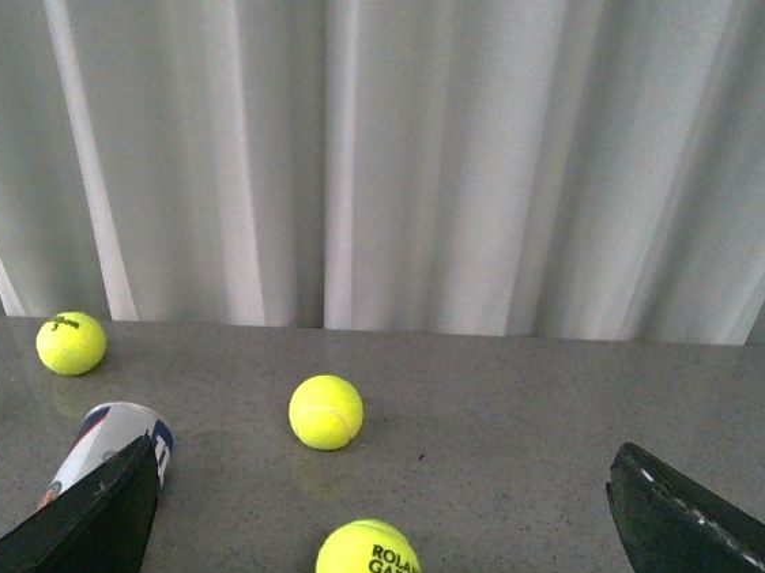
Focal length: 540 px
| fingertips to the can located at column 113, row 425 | 364 mm |
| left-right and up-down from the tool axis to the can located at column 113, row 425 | 175 mm to the left, 200 mm down |
